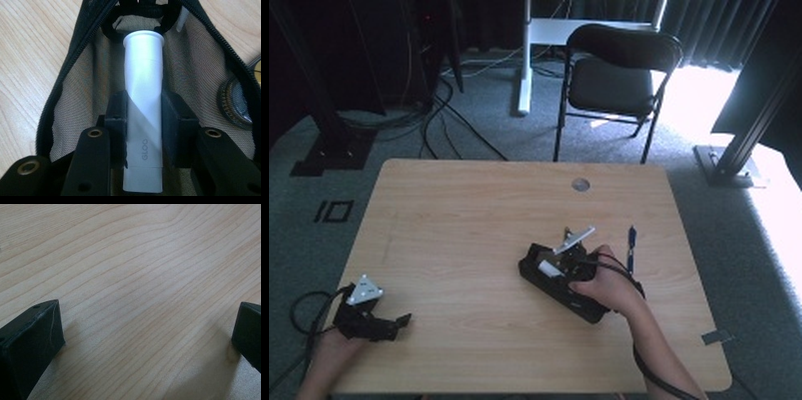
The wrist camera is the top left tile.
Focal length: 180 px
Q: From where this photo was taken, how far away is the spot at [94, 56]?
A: ~0.163 m
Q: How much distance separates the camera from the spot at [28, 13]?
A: ~0.174 m
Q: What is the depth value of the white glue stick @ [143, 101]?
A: ~0.099 m
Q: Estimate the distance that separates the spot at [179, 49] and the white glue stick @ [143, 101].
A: ~0.090 m
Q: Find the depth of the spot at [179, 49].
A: ~0.165 m
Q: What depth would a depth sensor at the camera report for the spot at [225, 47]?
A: ~0.083 m
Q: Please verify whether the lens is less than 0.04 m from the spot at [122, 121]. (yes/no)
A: no
